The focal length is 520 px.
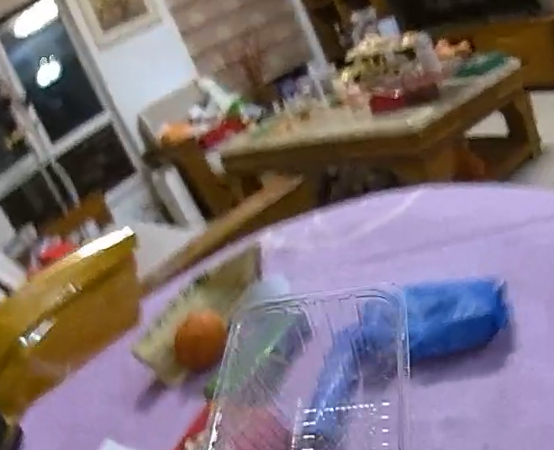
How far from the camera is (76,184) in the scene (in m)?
3.728

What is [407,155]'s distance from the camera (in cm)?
180.8

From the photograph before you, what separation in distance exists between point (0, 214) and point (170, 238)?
1914mm

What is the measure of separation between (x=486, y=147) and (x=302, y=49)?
2740 mm

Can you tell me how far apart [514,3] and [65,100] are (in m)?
3.164

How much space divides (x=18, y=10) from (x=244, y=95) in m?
1.965

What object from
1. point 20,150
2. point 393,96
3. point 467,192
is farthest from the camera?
point 20,150

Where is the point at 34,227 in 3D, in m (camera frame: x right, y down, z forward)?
(-1.743, -0.074, 3.472)

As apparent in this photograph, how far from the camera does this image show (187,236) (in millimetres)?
2109

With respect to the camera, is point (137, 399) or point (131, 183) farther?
point (131, 183)

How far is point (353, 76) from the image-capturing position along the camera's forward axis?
247.9 cm

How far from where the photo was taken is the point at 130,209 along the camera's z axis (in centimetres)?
388.7

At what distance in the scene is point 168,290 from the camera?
53.5 centimetres

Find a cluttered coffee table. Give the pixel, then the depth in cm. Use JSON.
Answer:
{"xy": [382, 125], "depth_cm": 187.1}

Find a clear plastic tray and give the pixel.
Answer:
(307, 428)

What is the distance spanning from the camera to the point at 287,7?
4.438m

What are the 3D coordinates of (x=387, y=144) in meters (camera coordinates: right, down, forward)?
(0.383, -0.298, 1.845)

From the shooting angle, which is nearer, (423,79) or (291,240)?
(291,240)

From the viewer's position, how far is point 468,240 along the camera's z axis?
14.10 inches
